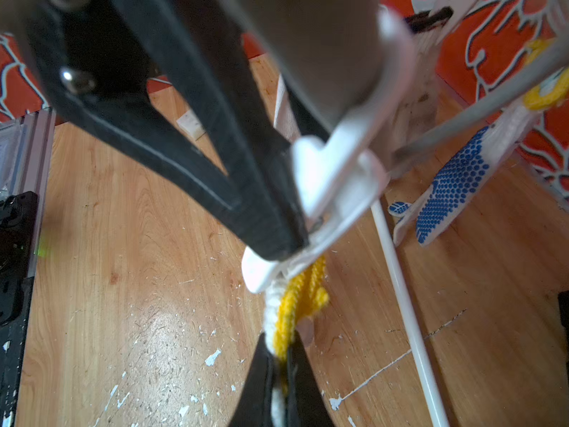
Guess how far the spot at (141,239) is from the lens.

13.8in

How far is the spot at (112,242) from where the picture was taken?

13.8in

Estimate depth: the white clip at (333,177).

2.1in

What's the distance from my viewpoint to the spot at (114,119)?

2.4in

What is the depth value of the spot at (40,244)?

14.2in

what is distance of the spot at (432,267) to the camera

11.8in

